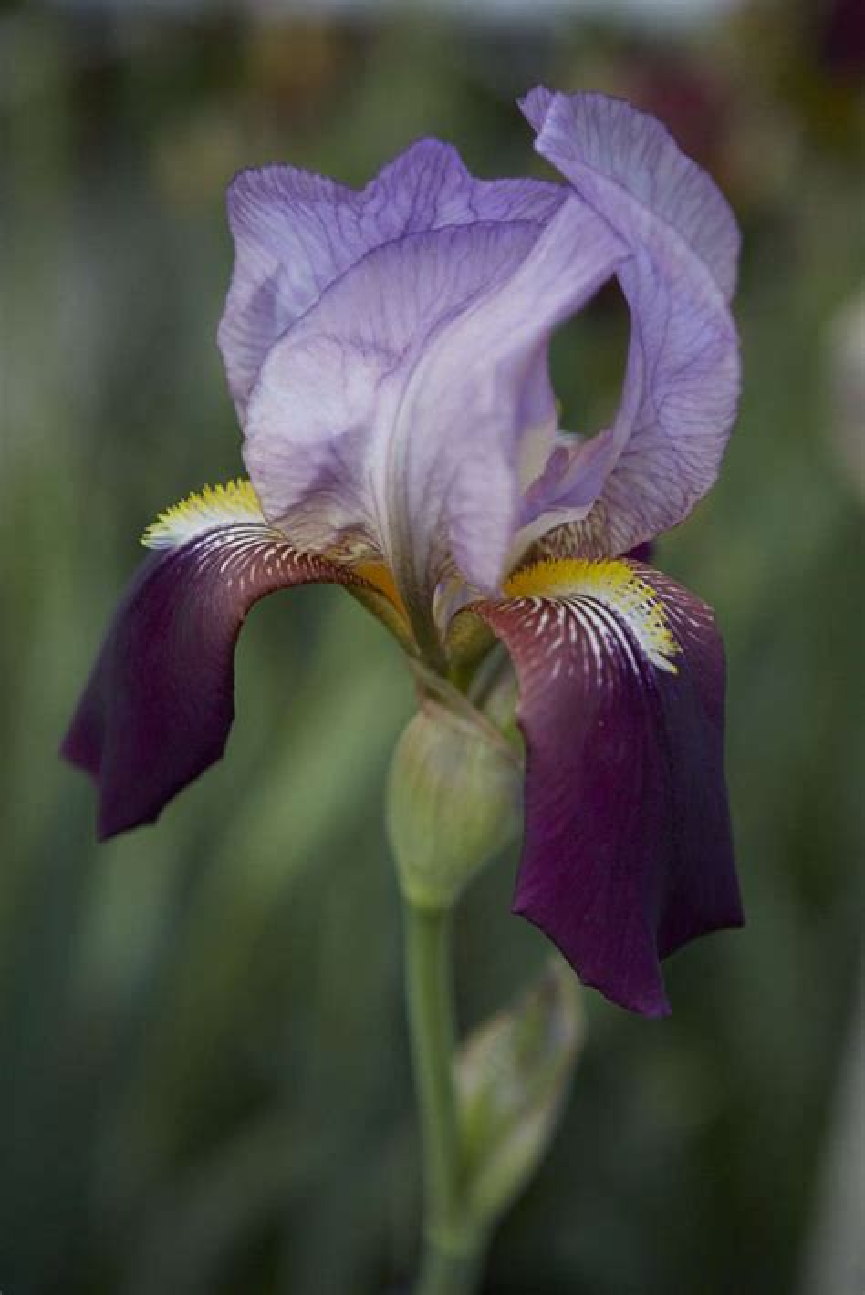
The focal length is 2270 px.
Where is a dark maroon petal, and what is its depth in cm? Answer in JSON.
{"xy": [623, 785], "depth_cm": 30.2}
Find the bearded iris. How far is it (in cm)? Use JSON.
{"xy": [473, 506], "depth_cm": 31.9}
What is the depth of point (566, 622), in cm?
32.0
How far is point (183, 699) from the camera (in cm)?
32.6
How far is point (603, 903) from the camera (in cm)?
29.9
